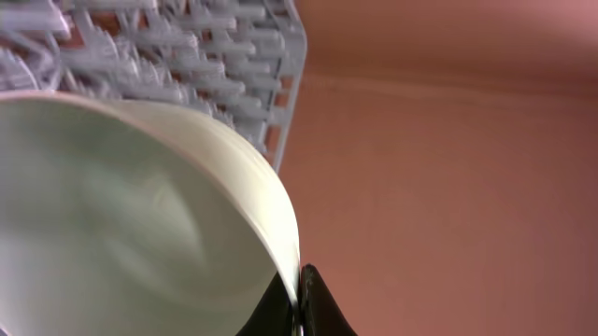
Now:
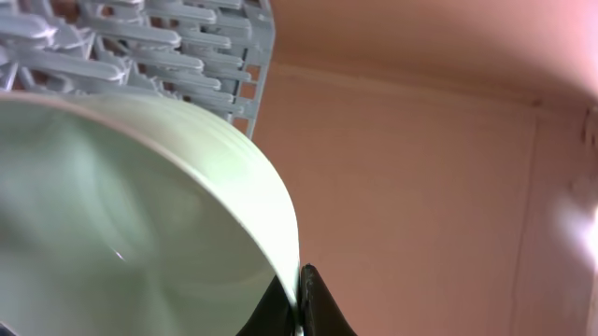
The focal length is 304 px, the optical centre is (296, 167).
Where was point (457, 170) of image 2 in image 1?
[515, 176]
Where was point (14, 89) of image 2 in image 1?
[59, 90]
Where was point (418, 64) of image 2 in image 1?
[460, 63]
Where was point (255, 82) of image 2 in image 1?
[287, 90]
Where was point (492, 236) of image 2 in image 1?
[566, 253]
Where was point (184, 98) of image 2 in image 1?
[218, 106]
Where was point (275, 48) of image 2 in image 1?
[311, 59]
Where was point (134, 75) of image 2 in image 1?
[168, 82]
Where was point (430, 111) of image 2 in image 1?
[479, 113]
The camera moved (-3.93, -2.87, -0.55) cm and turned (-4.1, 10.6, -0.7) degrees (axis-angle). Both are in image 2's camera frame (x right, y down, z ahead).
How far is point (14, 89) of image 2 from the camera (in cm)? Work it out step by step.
Match in image 1: (59, 90)
Lens distortion: small
With the camera's turn undone = (59, 90) rotated by (4.1, -10.6, 0.7) degrees = (-55, 45)
Shift in x = -55 - 14 = -69 px
Pixels from centre = -55 - 296 = -351 px
Depth = (focal length × move right - pixels from centre × move ahead) / shift = (304 × (-3.93) - (-351) × (-0.55)) / (-69) = (-1194.72 - 193.05) / (-69) = -1387.77 / (-69) = 20.1 cm
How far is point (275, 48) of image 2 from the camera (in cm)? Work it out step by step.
Match in image 1: (311, 59)
Lens distortion: small
With the camera's turn undone = (311, 59) rotated by (4.1, -10.6, 0.7) degrees = (256, 33)
Shift in x = 256 - 275 = -19 px
Pixels from centre = 256 - 296 = -40 px
Depth = (focal length × move right - pixels from centre × move ahead) / shift = (304 × (-3.93) - (-40) × (-0.55)) / (-19) = (-1194.72 - 22) / (-19) = -1216.72 / (-19) = 64.0 cm
